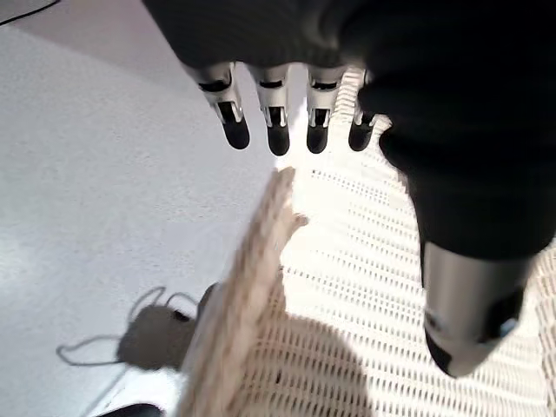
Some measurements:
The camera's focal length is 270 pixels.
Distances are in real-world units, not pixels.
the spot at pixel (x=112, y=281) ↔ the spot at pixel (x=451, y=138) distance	0.633 m
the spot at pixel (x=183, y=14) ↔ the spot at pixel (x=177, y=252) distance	0.579 m
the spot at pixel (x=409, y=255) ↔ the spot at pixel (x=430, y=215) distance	0.245 m
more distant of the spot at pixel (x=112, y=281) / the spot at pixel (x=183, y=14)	the spot at pixel (x=112, y=281)
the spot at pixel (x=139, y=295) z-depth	0.549 m
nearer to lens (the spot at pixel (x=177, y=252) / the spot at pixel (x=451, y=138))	the spot at pixel (x=451, y=138)
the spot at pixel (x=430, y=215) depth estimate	0.061 m
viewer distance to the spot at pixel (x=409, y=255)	0.282 m
